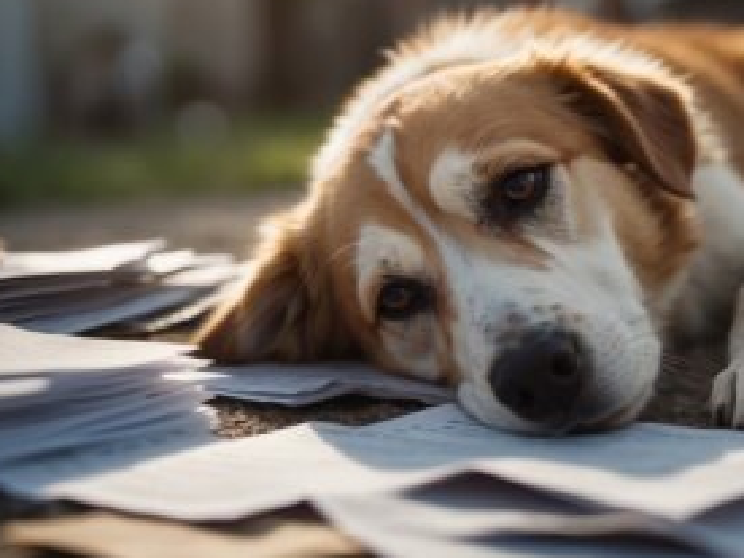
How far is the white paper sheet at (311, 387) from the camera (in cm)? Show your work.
Edge pixels: (207, 393), (442, 387)
True size ~ 11.0 cm
Size in pixels = sqrt((442 - 207)**2 + (393 - 387)**2) = 235 px
Focal length ~ 1340 px
Depth = focal length * true size / size in pixels = 1340 * 11.0 / 235 = 62.7 cm
